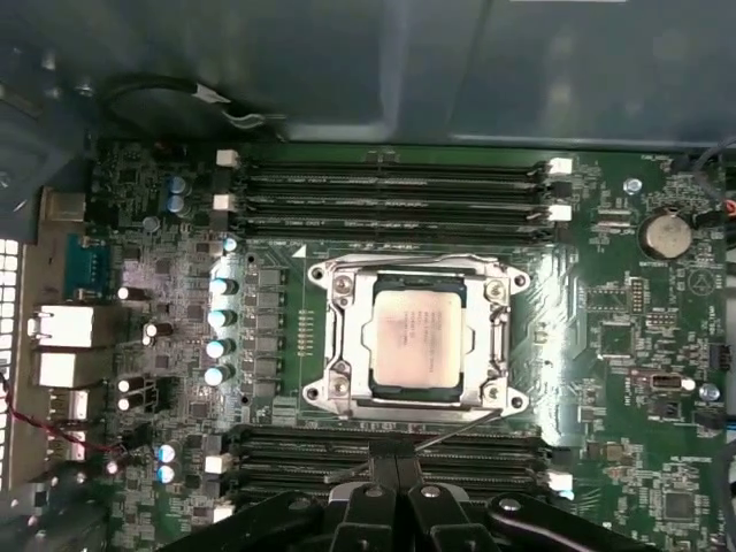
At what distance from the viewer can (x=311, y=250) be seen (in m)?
0.21

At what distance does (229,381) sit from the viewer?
0.21 m

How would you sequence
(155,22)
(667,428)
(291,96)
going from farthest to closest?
(667,428) > (291,96) > (155,22)

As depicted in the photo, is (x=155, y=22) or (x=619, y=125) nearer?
(x=155, y=22)

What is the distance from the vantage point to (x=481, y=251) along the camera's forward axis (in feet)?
0.70

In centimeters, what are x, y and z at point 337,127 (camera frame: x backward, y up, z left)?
(-20.9, 7.1, 1.3)

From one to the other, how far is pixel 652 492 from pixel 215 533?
204 mm

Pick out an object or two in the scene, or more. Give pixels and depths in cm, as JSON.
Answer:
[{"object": "cpu", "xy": [416, 336], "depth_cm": 20.4}, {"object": "motherboard", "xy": [626, 334], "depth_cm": 20.9}]

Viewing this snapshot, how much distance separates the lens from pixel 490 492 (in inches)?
7.97

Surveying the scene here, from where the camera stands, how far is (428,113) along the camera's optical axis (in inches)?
7.34

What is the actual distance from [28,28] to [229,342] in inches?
5.35

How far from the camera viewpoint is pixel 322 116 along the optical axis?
0.20m

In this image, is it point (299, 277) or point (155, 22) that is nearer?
point (155, 22)

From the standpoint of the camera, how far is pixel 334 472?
20.4cm

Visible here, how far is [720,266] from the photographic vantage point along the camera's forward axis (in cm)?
21.0

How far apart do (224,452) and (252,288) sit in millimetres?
74

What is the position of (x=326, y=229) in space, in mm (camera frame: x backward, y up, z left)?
(-213, 24, 18)

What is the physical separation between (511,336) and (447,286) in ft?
0.12
